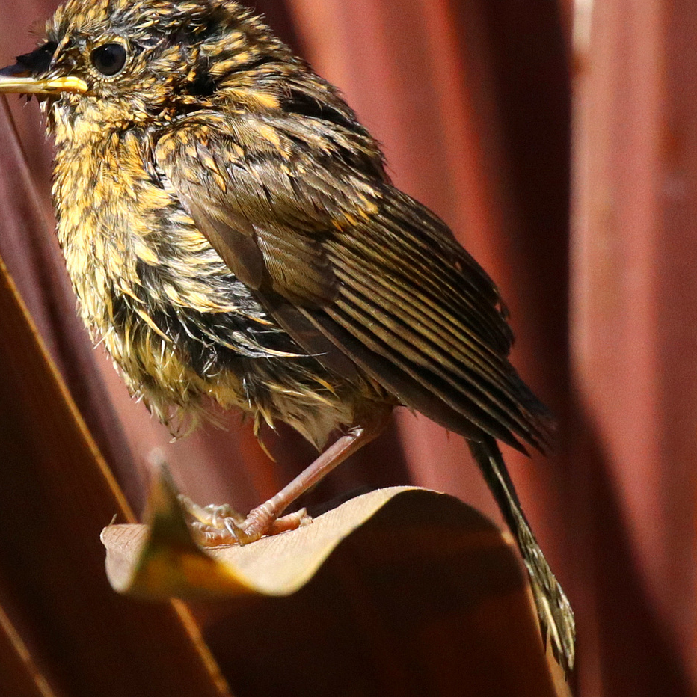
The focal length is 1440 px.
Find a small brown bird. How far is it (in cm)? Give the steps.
Pixel: (264, 248)
Endpoints: (56, 17), (570, 659)
Size in pixels = sqrt((570 - 56)^2 + (659 - 17)^2) = 822 px
Real size ≈ 12.2 cm
Depth = focal length * real size / size in pixels = 1440 * 12.2 / 822 = 21.4 cm
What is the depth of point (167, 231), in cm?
21.2
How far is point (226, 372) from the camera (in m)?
0.214
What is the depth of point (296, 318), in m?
0.207
